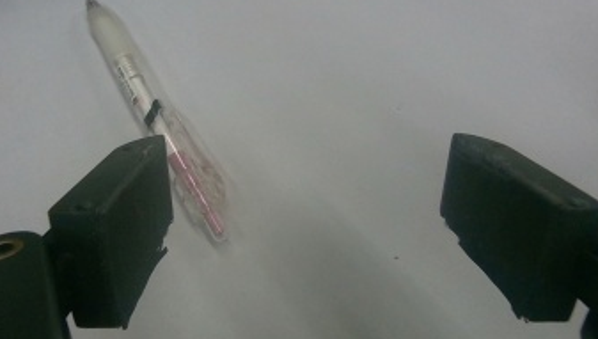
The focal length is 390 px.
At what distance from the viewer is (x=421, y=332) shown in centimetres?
12.7

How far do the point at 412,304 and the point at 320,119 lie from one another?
0.080 metres

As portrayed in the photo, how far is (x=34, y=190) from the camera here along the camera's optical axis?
0.144 metres

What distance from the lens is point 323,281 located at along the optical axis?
133 millimetres

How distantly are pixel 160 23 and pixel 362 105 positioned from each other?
4.37 inches

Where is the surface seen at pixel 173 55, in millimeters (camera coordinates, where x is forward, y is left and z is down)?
(182, 61, -55)

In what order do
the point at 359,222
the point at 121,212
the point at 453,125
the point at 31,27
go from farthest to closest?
the point at 31,27, the point at 453,125, the point at 359,222, the point at 121,212

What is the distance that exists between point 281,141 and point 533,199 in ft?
0.333

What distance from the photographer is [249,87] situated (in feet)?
0.570

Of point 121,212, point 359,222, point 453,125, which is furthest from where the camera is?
point 453,125

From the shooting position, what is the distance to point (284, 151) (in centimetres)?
15.8

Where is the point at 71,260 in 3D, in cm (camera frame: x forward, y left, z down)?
(6.5, 3.9, 1.6)

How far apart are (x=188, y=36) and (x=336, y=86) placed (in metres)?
0.078

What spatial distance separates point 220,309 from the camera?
0.417 feet

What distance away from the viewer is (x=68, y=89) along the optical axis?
0.555ft

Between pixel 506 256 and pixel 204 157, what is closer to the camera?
pixel 506 256

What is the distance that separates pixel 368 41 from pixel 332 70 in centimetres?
2.6

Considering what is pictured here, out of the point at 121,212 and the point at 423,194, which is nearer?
the point at 121,212

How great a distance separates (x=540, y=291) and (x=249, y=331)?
84 millimetres

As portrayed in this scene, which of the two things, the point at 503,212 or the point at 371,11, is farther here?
the point at 371,11

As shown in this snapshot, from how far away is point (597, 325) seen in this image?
0.069m

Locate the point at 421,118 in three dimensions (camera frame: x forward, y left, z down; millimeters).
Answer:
(168, -52, -22)

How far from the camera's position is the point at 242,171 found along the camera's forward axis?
153 millimetres
